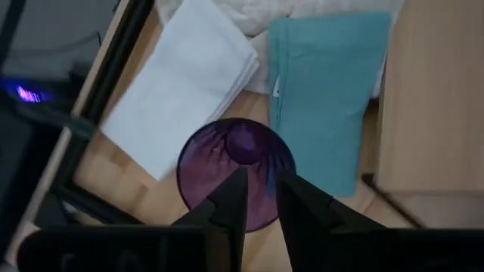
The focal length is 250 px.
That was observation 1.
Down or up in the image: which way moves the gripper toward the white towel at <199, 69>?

up

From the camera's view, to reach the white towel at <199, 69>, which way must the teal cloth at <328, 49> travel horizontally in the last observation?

left

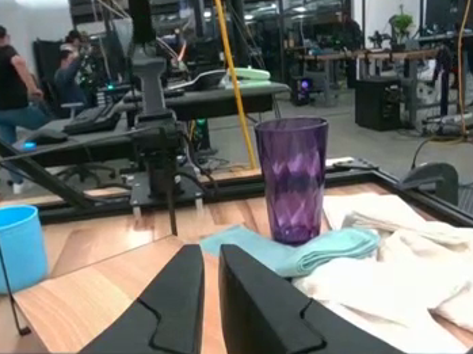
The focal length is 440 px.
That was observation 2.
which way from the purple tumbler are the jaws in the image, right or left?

left

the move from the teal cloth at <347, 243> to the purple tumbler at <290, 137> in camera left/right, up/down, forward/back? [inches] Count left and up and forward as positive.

(+1.2, +4.5, +3.8)

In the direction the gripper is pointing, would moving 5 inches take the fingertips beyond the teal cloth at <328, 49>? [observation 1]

No

